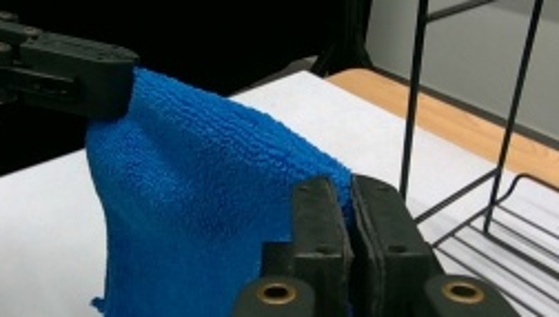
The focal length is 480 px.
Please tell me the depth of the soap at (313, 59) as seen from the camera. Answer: not found
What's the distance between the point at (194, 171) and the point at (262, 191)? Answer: 40 mm
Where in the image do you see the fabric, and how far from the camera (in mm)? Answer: (194, 227), 164 mm
